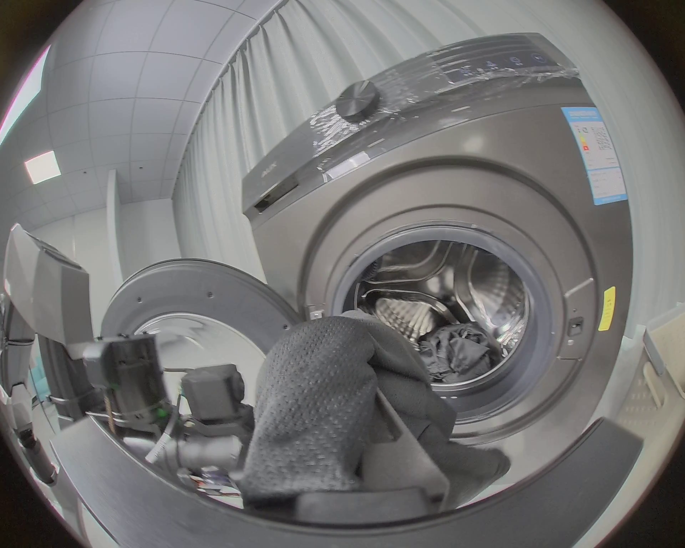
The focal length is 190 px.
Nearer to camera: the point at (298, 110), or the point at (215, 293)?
It's the point at (215, 293).
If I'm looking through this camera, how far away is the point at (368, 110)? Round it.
It's 7 in away.
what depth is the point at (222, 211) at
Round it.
About 58 in.
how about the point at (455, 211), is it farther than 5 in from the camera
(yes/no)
yes
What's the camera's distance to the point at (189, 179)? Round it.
83 in or so.
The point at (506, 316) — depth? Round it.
Somewhere near 15 in.
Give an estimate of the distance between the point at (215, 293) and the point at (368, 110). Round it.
13 in
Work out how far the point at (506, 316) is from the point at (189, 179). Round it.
Straight line: 142 in.
